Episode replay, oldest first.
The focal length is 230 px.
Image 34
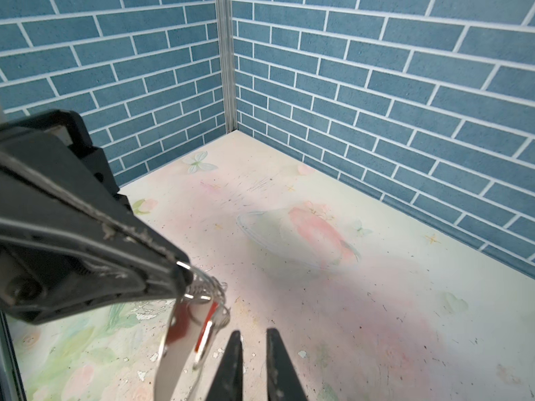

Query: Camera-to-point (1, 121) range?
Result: about 81 millimeters
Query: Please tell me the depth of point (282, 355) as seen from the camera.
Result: about 76 millimeters
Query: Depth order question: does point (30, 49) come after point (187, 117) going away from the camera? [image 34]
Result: no
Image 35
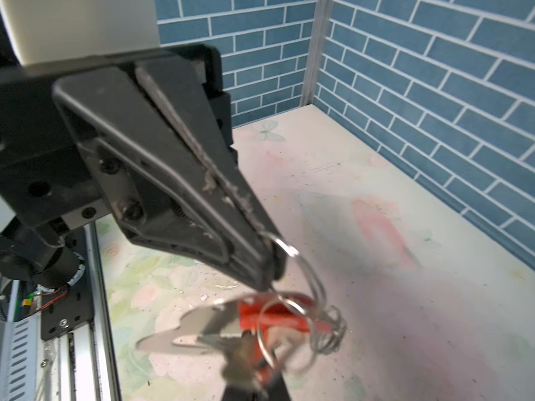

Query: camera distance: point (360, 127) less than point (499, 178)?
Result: no
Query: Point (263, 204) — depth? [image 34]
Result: about 570 millimeters
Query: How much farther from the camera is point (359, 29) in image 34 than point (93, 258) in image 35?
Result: 83 millimeters
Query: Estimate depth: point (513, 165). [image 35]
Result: about 462 millimeters
